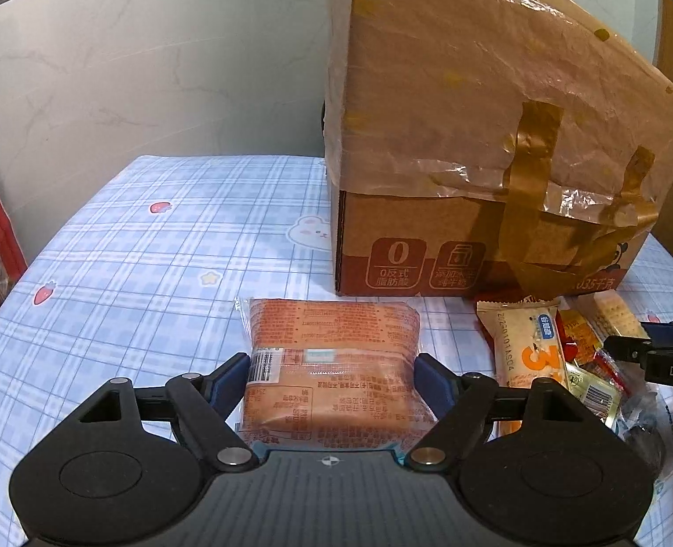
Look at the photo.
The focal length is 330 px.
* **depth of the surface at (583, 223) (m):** 0.185
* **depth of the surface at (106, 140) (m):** 0.719
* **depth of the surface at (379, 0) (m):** 0.106
